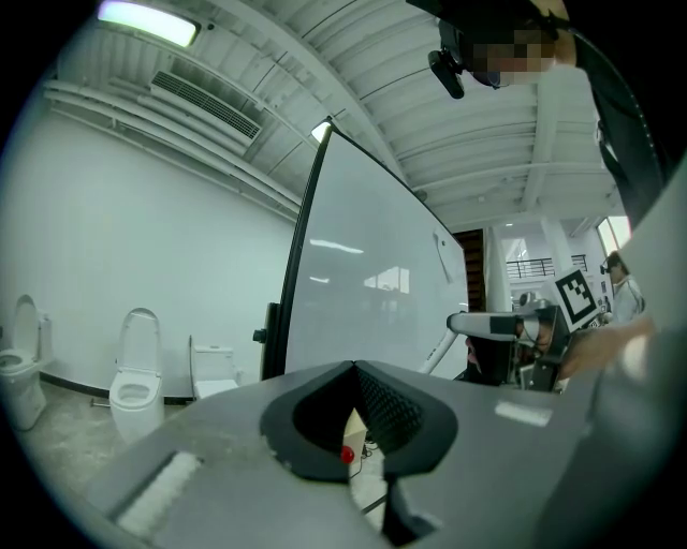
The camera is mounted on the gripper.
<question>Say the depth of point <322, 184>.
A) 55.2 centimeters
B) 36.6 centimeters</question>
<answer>B</answer>
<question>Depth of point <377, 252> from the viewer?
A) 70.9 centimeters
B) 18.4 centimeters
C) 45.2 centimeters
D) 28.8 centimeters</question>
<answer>C</answer>
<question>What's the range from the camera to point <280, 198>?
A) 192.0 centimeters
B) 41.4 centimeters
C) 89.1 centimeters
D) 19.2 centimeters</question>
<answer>A</answer>
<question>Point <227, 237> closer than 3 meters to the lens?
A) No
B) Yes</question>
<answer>B</answer>
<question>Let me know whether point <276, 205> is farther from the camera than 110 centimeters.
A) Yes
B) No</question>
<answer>A</answer>
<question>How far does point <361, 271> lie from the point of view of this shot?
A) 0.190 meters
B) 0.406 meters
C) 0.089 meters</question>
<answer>B</answer>
